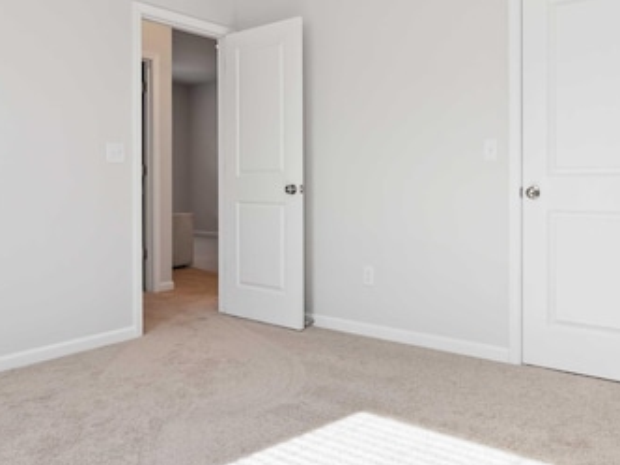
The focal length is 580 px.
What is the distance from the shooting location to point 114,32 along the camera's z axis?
370 centimetres

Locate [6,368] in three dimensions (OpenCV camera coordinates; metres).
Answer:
(-1.63, 0.73, 3.22)

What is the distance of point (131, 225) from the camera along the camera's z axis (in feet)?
12.7

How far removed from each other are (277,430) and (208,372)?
2.86ft

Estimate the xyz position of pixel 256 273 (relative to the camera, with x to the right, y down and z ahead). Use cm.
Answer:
(-39, 30, 431)

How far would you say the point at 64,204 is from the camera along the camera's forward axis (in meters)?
3.48

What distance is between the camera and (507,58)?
3178 mm

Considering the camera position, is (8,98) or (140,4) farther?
(140,4)

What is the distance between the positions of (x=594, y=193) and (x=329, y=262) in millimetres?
1806

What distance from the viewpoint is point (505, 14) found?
10.4 ft

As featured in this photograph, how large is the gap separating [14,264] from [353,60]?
242 cm

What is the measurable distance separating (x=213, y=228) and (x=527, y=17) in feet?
22.1

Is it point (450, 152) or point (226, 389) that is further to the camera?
point (450, 152)

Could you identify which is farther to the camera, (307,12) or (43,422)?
(307,12)

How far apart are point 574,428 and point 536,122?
5.24 feet

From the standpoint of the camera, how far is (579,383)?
2.89 meters

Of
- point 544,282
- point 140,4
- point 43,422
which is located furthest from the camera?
point 140,4

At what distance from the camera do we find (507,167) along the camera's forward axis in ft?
10.5

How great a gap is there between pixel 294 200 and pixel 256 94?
2.81 ft

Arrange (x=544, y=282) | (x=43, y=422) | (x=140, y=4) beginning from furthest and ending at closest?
(x=140, y=4) → (x=544, y=282) → (x=43, y=422)

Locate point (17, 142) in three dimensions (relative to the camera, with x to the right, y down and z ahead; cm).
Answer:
(-160, -50, 324)

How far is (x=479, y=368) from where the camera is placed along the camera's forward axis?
3157 millimetres

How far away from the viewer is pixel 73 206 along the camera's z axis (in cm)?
353
